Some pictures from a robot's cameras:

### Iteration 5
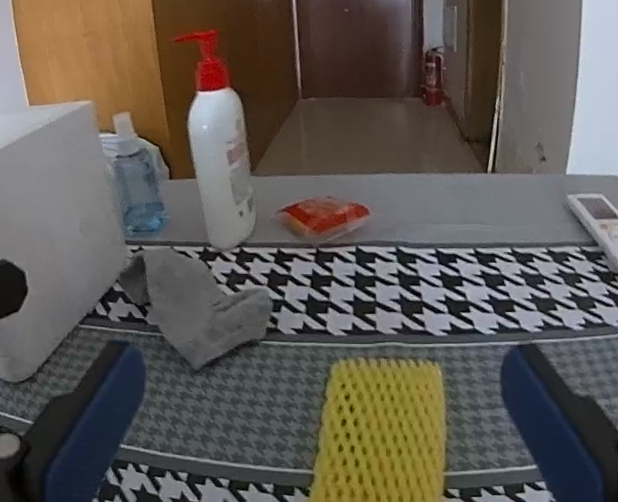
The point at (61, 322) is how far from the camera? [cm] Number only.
33.4
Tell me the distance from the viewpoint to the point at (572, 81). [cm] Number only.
115.7

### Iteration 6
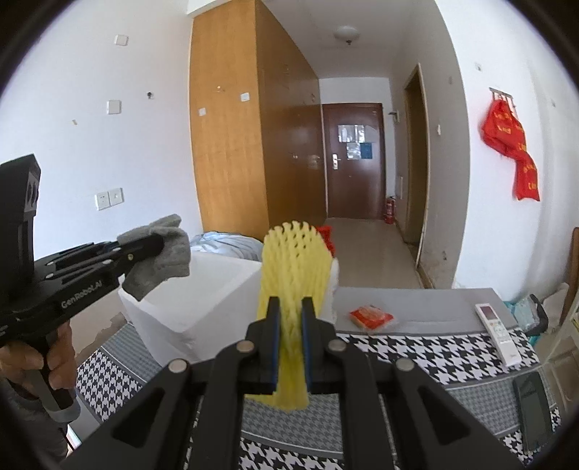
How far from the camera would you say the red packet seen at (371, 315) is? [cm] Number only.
39.4
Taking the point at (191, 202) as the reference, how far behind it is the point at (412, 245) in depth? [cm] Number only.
97.7
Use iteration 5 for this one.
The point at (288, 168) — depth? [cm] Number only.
256.7
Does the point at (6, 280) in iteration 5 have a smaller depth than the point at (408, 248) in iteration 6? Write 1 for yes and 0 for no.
1
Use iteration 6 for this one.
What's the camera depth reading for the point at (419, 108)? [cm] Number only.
188.3
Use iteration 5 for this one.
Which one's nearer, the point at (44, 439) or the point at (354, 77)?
point at (44, 439)
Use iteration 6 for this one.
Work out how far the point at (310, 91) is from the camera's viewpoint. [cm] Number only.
250.0
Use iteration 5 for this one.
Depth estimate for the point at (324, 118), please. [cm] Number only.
332.7
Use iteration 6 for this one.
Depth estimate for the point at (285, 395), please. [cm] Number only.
9.6
